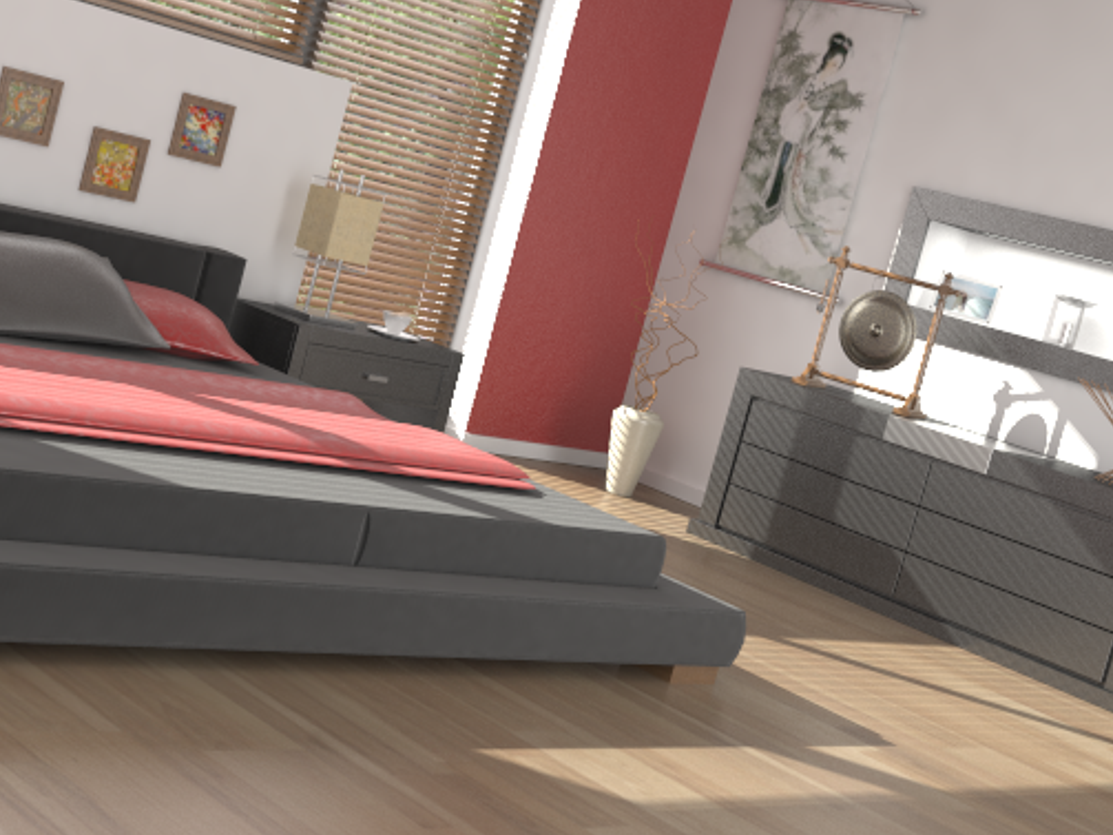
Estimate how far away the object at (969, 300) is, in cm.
694.4
